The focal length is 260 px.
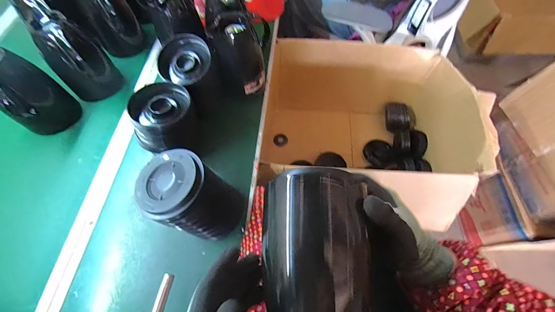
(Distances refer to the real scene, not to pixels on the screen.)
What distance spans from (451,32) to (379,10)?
43.4 centimetres

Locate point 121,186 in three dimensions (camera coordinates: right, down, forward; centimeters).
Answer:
(-36.2, 7.0, 59.1)

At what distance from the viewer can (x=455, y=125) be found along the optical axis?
84.8 cm

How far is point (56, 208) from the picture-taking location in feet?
1.91

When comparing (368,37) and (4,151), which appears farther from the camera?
(368,37)

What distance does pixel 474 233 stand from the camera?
1224 mm

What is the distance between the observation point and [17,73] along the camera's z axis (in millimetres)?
559

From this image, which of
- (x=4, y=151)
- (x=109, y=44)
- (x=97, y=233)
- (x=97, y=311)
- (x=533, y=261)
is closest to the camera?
(x=97, y=311)

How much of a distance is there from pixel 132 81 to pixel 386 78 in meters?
0.91

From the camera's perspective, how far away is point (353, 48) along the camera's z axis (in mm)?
977

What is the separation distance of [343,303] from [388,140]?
959 mm

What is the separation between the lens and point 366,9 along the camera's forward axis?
1.01 meters

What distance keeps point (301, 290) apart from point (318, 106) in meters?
0.96

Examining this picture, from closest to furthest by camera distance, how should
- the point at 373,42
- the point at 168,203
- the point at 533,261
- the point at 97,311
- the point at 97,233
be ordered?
the point at 168,203 < the point at 97,311 < the point at 97,233 < the point at 373,42 < the point at 533,261

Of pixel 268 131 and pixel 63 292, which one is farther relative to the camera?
pixel 268 131

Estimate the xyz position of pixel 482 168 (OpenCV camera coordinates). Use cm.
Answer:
(54.7, 3.3, 68.3)

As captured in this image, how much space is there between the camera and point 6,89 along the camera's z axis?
21.26 inches

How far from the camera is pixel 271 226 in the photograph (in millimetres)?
289

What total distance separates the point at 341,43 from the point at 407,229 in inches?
33.92

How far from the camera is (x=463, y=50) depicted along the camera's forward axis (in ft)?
5.85

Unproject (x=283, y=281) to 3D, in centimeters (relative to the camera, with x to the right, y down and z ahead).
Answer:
(0.6, 12.9, 26.2)

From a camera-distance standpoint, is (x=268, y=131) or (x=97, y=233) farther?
(x=268, y=131)

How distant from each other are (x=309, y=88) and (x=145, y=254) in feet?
2.79
